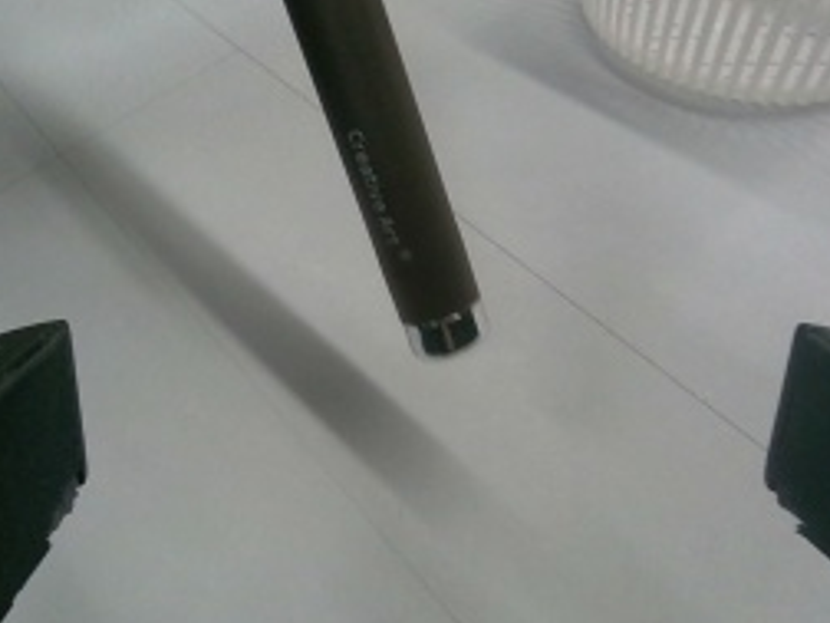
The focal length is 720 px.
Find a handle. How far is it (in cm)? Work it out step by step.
Pixel: (387, 186)
Edge pixels: (338, 142), (418, 113)
Size in pixels = √((418 - 338)² + (142 - 113)²) = 85 px
Real size ≈ 1.7 cm
Depth = focal length × real size / size in pixels = 720 × 1.7 / 85 = 14.4 cm
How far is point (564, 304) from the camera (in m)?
0.23
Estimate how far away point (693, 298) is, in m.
0.22
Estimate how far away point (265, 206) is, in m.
0.27
